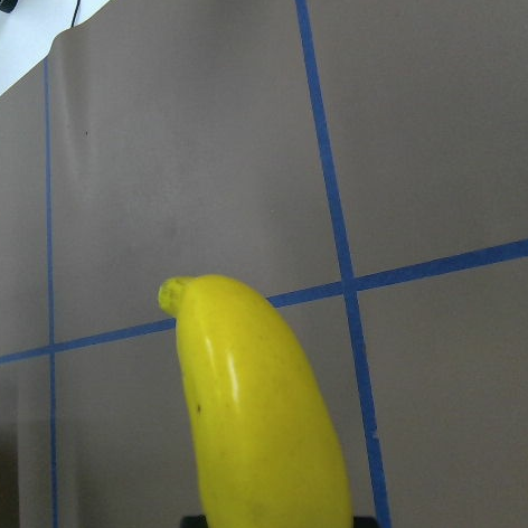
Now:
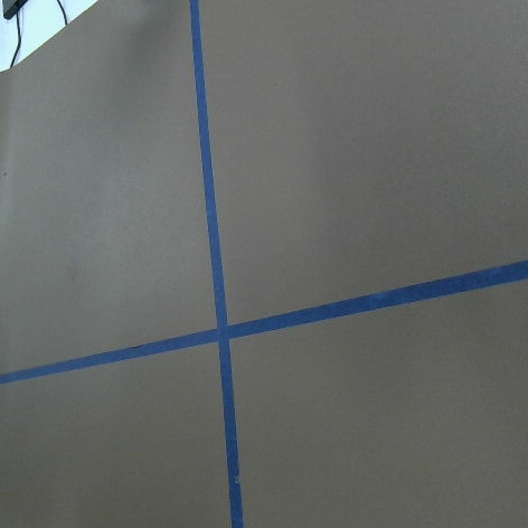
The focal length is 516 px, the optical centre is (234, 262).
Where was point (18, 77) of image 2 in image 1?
[91, 33]
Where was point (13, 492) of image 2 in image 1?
[124, 447]
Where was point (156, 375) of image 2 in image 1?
hidden
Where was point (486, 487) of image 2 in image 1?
out of view
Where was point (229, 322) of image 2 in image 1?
[356, 274]
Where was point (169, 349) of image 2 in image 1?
[286, 304]
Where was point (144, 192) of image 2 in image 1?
[247, 143]
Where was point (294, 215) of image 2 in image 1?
[429, 158]
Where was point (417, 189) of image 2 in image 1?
out of view
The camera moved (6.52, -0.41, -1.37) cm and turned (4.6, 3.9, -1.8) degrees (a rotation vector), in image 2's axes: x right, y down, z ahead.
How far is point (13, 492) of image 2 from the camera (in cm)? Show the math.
Same point in image 1: (124, 447)
Lens distortion: small
With the camera's turn undone = (124, 447) rotated by (-4.6, -3.9, 1.8) degrees = (76, 495)
Shift in x = 76 - 13 = 63 px
Pixels from centre = 76 - 234 = -158 px
Depth = (focal length × move right - pixels from centre × move ahead) / shift = (516 × 6.52 - (-158) × (-1.37)) / 63 = (3364.32 - 216.46) / 63 = 3147.86 / 63 = 50.0 cm
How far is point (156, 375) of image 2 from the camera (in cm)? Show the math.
Same point in image 1: hidden, so can't triangulate
Depth by eye ≈ 42.5 cm
